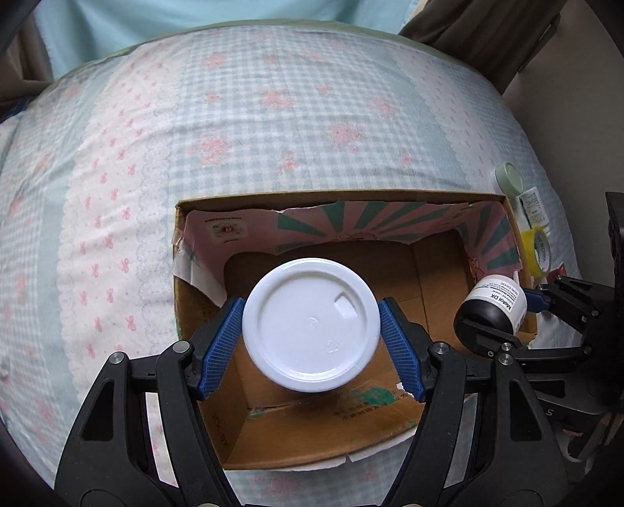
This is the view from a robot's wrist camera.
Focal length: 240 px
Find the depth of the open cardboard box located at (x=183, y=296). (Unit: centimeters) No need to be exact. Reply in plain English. The depth is 12 centimeters.
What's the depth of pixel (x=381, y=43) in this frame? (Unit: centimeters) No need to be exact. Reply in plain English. Close to 41 centimeters.
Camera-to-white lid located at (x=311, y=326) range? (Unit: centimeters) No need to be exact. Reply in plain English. Roughly 11 centimeters.
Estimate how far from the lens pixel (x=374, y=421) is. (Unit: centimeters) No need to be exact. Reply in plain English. Somewhere near 13 centimeters.
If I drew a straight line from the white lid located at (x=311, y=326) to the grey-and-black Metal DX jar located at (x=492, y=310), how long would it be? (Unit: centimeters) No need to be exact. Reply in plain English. Roughly 12 centimeters.
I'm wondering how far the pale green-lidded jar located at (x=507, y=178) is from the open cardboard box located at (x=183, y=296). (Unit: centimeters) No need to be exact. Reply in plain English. approx 48 centimeters
